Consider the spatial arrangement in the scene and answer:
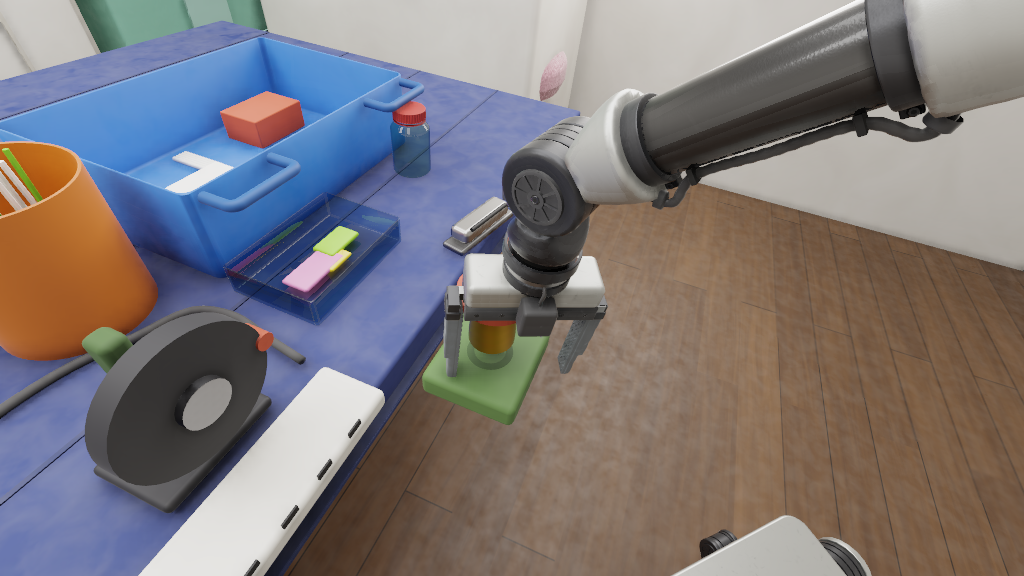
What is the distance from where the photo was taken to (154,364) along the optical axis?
1.147ft

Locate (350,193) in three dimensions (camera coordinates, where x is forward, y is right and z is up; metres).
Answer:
(0.875, -0.310, 0.181)

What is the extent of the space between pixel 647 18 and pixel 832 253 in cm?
141.4

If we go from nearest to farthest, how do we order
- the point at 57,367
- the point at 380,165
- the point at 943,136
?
1. the point at 57,367
2. the point at 380,165
3. the point at 943,136

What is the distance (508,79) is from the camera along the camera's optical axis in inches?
68.69

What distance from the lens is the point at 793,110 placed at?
0.21 meters

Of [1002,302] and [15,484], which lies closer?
[15,484]

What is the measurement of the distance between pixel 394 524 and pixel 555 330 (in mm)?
813

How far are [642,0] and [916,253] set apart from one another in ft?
5.93

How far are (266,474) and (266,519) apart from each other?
0.04m

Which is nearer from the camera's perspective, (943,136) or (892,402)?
(892,402)

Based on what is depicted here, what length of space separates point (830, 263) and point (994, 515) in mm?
1112

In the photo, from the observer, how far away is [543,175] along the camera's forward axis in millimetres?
303

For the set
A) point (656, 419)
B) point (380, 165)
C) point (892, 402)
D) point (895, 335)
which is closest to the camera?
point (380, 165)

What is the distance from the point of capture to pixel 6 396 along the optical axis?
0.52 meters

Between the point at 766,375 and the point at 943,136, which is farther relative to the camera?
the point at 943,136

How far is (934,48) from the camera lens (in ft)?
0.54

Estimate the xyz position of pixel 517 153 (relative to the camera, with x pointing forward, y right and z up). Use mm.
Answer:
(311, 4, 92)

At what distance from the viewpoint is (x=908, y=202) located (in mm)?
2214

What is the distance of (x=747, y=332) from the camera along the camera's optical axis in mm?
1743

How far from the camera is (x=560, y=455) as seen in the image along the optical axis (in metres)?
1.32

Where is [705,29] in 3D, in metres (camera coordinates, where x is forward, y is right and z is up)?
(2.081, 0.882, 1.179)

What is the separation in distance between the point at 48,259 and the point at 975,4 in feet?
2.43
